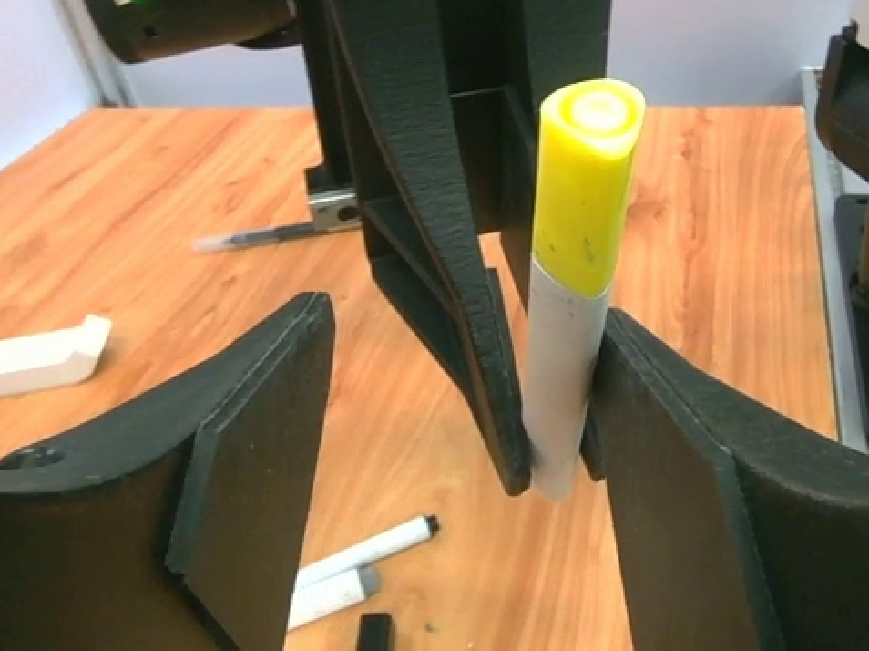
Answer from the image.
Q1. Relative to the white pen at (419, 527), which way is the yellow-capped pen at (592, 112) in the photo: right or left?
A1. right

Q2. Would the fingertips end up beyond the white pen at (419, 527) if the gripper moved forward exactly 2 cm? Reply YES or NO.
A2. NO

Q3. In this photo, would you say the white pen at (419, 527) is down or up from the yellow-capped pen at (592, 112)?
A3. down

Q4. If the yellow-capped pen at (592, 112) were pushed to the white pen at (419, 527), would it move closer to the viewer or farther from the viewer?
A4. farther

